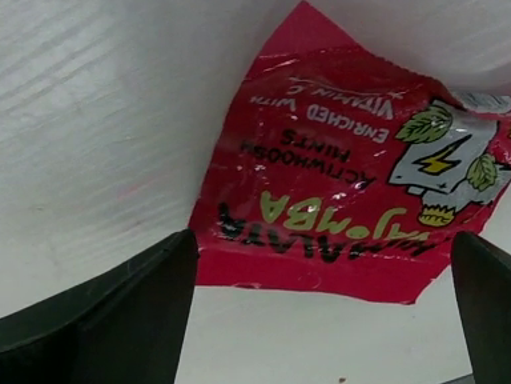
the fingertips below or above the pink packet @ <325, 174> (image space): below
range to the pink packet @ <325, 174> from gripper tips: 24 mm
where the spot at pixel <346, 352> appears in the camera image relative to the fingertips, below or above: below
